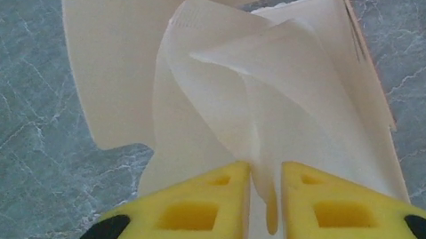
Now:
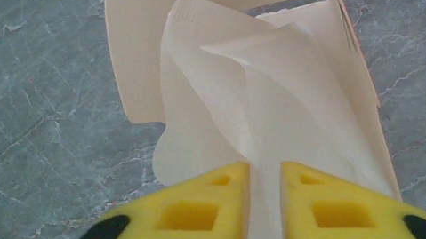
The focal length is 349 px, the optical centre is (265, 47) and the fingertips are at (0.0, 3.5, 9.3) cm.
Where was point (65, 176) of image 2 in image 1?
[49, 185]
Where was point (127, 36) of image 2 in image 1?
[95, 45]
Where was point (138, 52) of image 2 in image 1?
[109, 63]
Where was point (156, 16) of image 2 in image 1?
[129, 17]
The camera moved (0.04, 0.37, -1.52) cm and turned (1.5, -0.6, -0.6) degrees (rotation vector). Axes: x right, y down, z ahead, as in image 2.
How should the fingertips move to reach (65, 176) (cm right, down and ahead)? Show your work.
Same point in image 1: (49, 185)
Lens distortion: small
With the camera's turn undone = (49, 185) rotated by (-1.5, 0.6, 0.6) degrees = (50, 192)
Parallax in y = 192 - 176 = 16 px
Pixels from centre = 192 - 47 = 145 px
Depth = (focal length * move down - pixels from centre * move ahead) / parallax = (349 * 0.37 - 145 * (-1.52)) / 16 = (129.13 - (-220.4)) / 16 = 349.53 / 16 = 21.8 cm
Right of the camera = (x - centre x) * depth / focal length = (65 - 265) * 21.8 / 349 = -12.5 cm
Down from the camera = (y - centre y) * depth / focal length = (176 - 47) * 21.8 / 349 = 8.1 cm
From the fingertips = (right, down, depth) - fingertips = (-12.5, 8.1, 21.8) - (0.0, 3.5, 9.3) = (-12.5, 4.6, 12.5) cm
Between the fingers? no
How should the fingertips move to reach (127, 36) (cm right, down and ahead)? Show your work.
Same point in image 1: (95, 45)
Lens distortion: small
With the camera's turn undone = (95, 45) rotated by (-1.5, 0.6, 0.6) degrees = (99, 52)
Parallax in x = 99 - 127 = -28 px
Pixels from centre = 99 - 265 = -166 px
Depth = (focal length * move right - pixels from centre * move ahead) / parallax = (349 * 0.04 - (-166) * (-1.52)) / (-28) = (13.96 - 252.32) / (-28) = -238.36 / (-28) = 8.5 cm
Right of the camera = (x - centre x) * depth / focal length = (127 - 265) * 8.5 / 349 = -3.4 cm
Down from the camera = (y - centre y) * depth / focal length = (36 - 47) * 8.5 / 349 = -0.3 cm
From the fingertips = (right, down, depth) - fingertips = (-3.4, -0.3, 8.5) - (0.0, 3.5, 9.3) = (-3.4, -3.8, -0.8) cm
Between the fingers? no
